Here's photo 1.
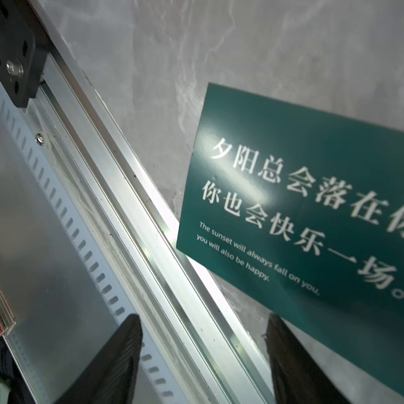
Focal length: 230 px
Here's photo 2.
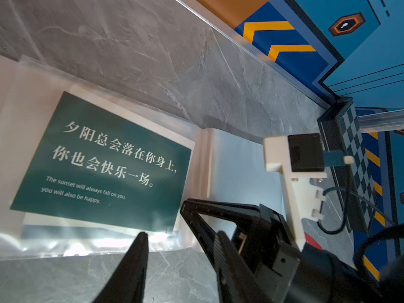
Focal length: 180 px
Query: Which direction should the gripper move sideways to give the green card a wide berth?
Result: Right
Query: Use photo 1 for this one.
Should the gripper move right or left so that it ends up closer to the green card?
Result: Right
